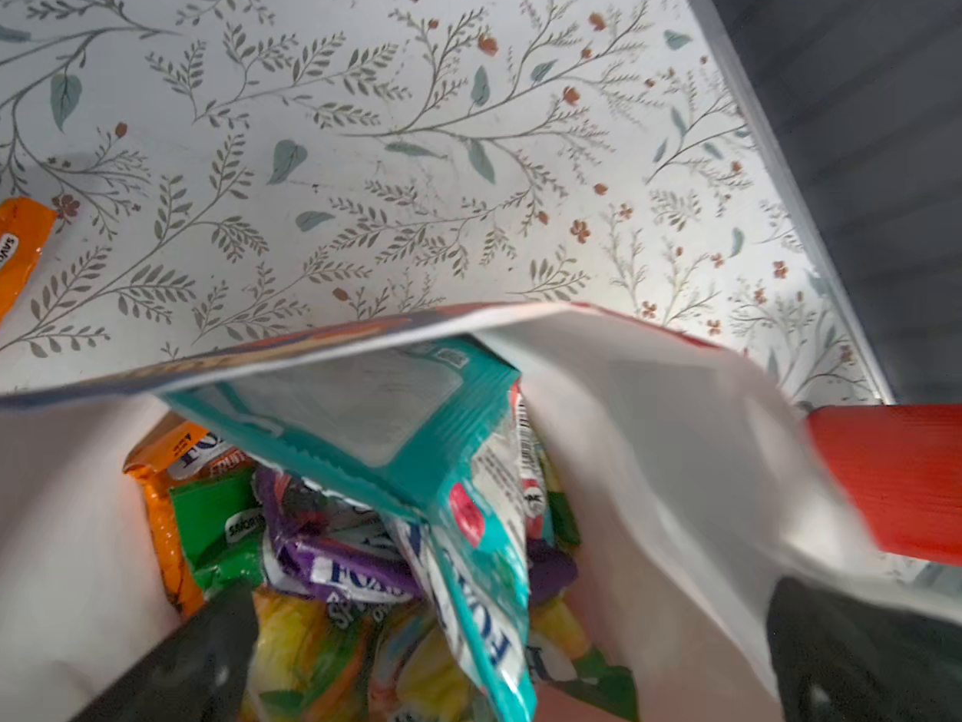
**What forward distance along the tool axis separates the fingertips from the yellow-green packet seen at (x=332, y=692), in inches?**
1.9 inches

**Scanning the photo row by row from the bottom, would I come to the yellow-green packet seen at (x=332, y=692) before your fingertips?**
yes

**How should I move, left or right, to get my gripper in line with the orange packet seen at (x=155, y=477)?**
left

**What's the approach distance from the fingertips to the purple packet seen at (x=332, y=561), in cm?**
6.8 centimetres

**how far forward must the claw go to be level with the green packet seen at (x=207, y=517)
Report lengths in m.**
0.076 metres

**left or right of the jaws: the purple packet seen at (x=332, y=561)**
left

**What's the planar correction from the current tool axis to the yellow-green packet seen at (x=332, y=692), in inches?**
2.5 inches to the left, 4.3 inches down

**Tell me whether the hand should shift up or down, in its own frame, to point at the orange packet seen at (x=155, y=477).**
down

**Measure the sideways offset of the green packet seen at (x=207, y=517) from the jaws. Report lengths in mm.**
108 millimetres to the left

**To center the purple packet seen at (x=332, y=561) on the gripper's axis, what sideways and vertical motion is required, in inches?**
2.5 inches to the left, 2.7 inches down

